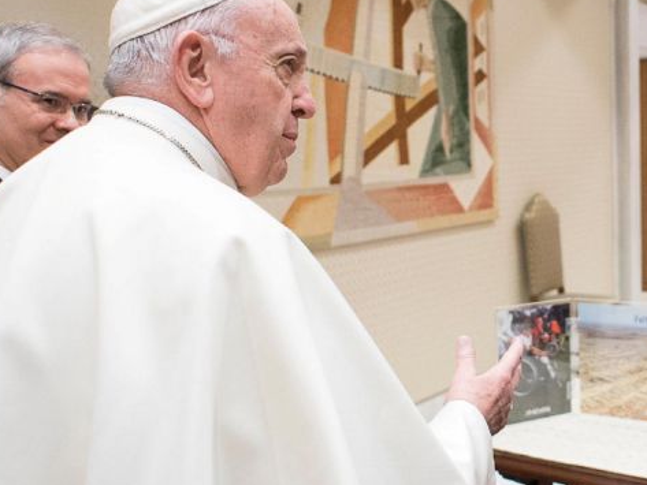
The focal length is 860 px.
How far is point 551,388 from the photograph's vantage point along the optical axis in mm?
2222

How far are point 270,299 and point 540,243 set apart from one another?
183 inches

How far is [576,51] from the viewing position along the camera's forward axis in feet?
19.6

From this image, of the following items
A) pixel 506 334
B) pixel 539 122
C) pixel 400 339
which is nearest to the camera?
pixel 506 334

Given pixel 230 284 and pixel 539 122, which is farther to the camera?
pixel 539 122

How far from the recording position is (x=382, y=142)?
4.32m

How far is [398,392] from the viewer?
40.6 inches

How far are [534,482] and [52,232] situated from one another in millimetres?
1627

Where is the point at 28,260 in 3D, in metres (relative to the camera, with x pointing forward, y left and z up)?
(1.01, 0.32, -0.02)

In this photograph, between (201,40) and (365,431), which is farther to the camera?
(201,40)

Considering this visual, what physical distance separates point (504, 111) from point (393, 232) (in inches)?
55.4

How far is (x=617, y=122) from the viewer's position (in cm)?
656

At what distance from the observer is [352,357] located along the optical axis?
1.02 meters

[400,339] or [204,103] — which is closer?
[204,103]

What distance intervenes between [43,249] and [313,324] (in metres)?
0.31

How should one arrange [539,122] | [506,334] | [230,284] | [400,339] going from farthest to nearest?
[539,122]
[400,339]
[506,334]
[230,284]

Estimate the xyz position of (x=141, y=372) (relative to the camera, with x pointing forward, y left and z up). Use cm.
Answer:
(93, 19, -14)

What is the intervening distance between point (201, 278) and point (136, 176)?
0.16 meters

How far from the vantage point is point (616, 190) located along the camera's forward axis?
656cm

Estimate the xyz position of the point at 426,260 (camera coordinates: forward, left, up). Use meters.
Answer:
(4.63, -0.56, -0.10)

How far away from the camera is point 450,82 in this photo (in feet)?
15.5

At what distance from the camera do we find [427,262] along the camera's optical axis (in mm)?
4638

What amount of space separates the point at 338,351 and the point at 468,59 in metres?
4.09
